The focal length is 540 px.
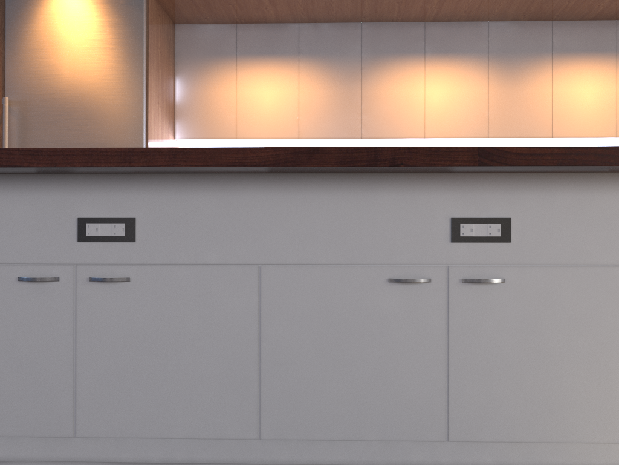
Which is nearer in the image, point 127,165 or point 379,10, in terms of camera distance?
point 127,165

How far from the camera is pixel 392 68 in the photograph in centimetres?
413

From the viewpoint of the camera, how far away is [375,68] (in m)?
4.13

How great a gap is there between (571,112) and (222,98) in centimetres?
269

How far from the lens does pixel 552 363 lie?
4.79ft

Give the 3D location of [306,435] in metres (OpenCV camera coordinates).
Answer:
(-0.07, 0.52, 1.47)

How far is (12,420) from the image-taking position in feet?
4.91

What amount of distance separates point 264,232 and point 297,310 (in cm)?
24

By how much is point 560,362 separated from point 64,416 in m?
1.38

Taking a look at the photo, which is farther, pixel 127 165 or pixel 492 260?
pixel 492 260

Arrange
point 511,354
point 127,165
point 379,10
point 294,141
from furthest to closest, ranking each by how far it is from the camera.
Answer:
point 294,141
point 379,10
point 511,354
point 127,165

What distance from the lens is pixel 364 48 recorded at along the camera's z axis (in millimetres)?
4135

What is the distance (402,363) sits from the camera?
57.9 inches

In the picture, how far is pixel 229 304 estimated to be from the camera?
1.48 meters

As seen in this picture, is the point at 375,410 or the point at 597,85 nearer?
the point at 375,410

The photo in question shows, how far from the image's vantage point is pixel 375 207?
4.83 feet

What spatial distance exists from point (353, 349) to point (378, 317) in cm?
11

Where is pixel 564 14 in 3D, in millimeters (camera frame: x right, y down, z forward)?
(1729, -1709, 3994)

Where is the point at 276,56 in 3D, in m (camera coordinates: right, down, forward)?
(-0.43, -1.45, 4.15)

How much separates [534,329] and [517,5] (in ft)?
10.4

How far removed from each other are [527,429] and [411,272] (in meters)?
0.53

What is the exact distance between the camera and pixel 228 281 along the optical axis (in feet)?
4.87

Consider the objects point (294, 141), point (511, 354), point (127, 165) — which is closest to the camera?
point (127, 165)
